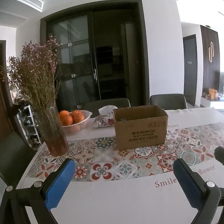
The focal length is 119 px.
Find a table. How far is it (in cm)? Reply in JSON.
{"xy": [125, 206], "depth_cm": 30.3}
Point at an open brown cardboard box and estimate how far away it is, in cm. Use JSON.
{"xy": [140, 127], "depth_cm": 49.5}
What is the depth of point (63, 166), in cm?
9.4
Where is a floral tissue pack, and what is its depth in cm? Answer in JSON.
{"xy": [104, 119], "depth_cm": 74.4}
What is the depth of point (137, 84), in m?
1.839
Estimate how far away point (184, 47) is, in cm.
268.8
